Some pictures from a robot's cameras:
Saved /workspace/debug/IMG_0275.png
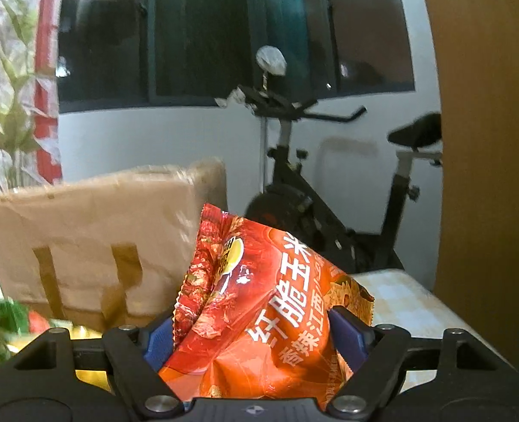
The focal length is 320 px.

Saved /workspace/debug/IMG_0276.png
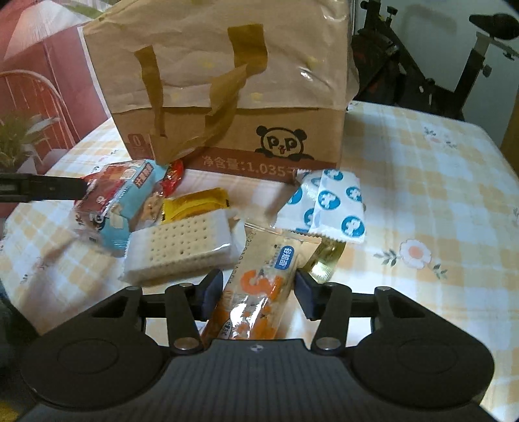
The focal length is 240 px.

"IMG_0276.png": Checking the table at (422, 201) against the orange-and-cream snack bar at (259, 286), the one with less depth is the orange-and-cream snack bar.
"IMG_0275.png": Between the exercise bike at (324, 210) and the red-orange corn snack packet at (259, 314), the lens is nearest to the red-orange corn snack packet.
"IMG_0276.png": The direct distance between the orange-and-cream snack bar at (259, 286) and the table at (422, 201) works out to 19.4cm.
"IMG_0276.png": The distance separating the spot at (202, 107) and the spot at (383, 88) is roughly 120.3cm.
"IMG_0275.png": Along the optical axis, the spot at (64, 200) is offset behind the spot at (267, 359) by 16.6cm.
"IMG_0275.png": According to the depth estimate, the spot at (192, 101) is 161.5cm from the camera.
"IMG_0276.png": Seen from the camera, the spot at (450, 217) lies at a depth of 18.5cm.
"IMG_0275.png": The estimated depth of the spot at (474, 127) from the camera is 56.5cm.
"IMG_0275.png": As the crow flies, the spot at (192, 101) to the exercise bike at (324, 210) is 90.8cm.
